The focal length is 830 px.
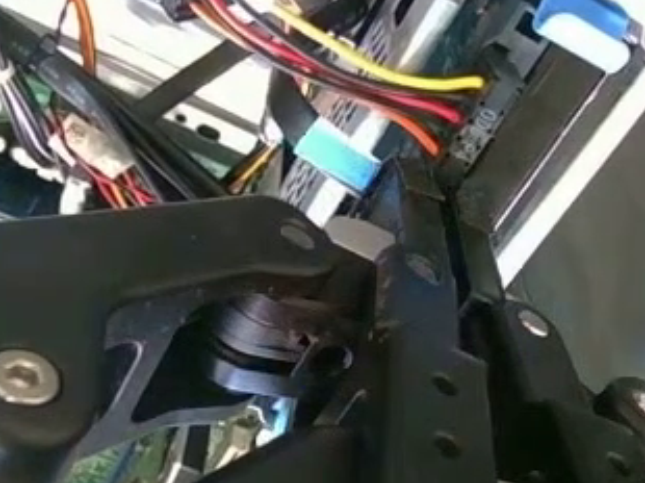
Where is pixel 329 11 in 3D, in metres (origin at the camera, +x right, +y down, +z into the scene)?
(0.002, -0.056, 0.203)

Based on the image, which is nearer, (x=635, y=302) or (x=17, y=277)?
(x=17, y=277)

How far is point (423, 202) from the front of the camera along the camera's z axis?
14.1 cm

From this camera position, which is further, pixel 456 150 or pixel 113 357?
pixel 456 150

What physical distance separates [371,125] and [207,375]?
0.071 metres

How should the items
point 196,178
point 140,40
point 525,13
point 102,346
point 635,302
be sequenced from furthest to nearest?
point 140,40 → point 196,178 → point 635,302 → point 525,13 → point 102,346

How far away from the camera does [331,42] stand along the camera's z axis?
6.08 inches

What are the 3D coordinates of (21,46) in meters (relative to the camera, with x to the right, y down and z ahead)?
(-0.085, -0.055, 0.239)

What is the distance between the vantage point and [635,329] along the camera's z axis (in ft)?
0.727

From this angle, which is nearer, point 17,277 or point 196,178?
point 17,277

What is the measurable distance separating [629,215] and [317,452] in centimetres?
18.8

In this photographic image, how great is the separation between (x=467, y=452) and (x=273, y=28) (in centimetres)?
10.2

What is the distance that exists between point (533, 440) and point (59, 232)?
0.060 meters

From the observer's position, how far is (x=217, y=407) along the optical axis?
108mm

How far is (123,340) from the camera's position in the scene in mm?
90

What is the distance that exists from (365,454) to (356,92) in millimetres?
88

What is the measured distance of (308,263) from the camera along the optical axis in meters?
0.113

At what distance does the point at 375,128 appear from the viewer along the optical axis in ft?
0.530

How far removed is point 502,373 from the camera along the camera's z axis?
0.112m

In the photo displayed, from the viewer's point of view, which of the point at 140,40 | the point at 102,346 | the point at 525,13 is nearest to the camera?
the point at 102,346

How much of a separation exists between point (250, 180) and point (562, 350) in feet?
0.514

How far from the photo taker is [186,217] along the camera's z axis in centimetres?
10.4

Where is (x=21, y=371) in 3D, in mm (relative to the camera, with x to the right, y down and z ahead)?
(-26, 11, 72)
